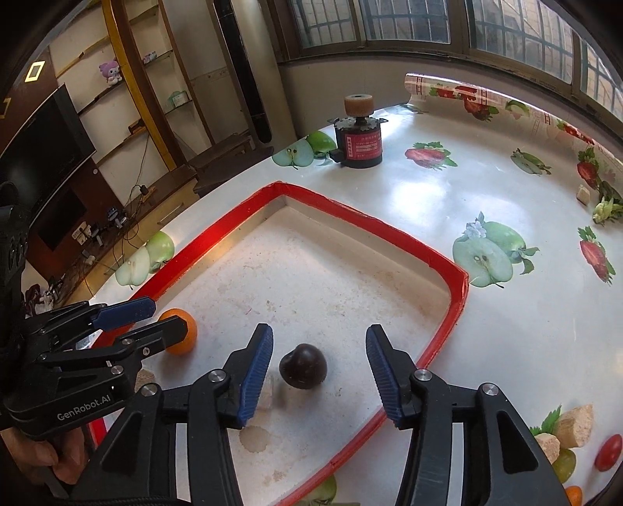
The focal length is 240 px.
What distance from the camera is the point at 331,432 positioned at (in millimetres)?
118

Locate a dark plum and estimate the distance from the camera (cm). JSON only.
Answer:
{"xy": [303, 366], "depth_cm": 12.3}

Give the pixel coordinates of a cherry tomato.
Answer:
(608, 451)

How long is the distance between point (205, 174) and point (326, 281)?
1223 mm

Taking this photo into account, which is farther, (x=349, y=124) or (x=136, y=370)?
(x=349, y=124)

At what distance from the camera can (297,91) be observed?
1.526 metres

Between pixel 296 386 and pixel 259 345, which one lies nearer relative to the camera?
pixel 259 345

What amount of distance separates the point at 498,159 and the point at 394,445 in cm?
38.3

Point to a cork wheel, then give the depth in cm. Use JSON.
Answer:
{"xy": [359, 106], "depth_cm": 21.9}

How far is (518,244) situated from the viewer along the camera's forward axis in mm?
167

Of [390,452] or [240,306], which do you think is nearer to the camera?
[390,452]

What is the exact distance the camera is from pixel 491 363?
0.392ft

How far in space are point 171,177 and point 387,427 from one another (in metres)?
1.984

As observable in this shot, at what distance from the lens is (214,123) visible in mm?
1583

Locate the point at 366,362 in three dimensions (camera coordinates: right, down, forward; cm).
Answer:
(3.1, 6.0, 14.0)

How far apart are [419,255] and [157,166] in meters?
2.066

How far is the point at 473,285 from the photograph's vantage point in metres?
0.157

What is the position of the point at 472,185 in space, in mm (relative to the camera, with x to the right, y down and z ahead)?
(182, -98, 227)

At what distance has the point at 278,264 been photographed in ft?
0.662

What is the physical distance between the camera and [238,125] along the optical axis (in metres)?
1.708
